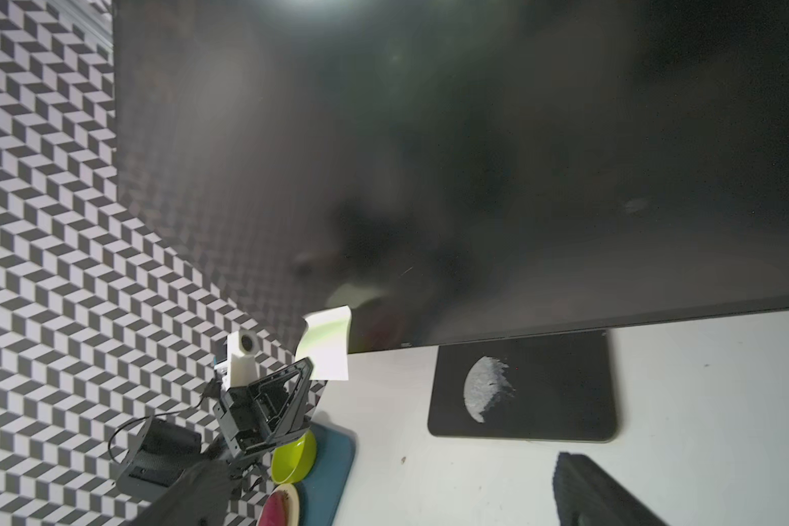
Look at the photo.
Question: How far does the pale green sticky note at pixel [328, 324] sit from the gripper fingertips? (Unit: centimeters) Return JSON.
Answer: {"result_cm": 29.8}

